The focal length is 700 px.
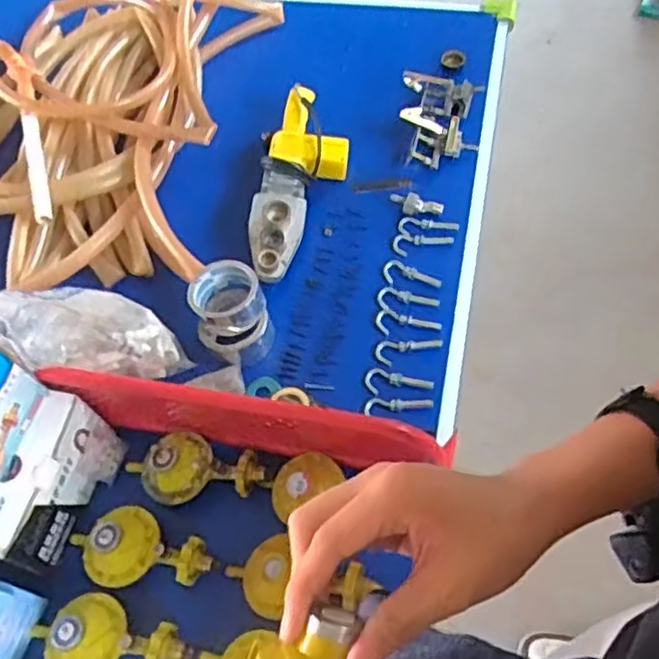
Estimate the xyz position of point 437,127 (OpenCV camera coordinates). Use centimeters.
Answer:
(17.1, -32.1, 107.6)

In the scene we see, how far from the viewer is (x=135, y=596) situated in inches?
31.97

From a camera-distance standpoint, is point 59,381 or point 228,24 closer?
point 59,381

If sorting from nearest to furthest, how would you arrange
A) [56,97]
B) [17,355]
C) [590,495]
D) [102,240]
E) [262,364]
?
[590,495]
[17,355]
[262,364]
[102,240]
[56,97]

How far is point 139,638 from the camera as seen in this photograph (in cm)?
76.9

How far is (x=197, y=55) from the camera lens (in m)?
1.254

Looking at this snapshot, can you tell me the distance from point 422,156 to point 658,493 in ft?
2.559

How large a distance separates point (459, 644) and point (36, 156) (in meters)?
0.946

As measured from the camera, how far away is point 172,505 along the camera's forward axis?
85.0 cm

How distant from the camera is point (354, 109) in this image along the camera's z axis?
3.735ft

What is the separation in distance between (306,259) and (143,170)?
0.277 meters

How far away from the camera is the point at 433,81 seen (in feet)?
3.677

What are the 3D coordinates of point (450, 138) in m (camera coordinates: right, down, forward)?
(0.191, -0.302, 1.069)

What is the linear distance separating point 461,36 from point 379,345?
658 mm

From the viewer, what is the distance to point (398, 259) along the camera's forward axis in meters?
1.011

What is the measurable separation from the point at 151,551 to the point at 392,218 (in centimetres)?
55.2

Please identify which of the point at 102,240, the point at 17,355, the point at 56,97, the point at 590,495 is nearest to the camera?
the point at 590,495

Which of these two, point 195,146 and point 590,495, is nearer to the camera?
point 590,495

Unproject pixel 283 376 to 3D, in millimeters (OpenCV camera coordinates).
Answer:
(-59, 60, 938)

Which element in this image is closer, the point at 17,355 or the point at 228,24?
the point at 17,355

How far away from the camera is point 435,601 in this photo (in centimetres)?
35.4

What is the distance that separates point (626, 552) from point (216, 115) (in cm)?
94.6

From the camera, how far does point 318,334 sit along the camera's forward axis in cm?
96.4
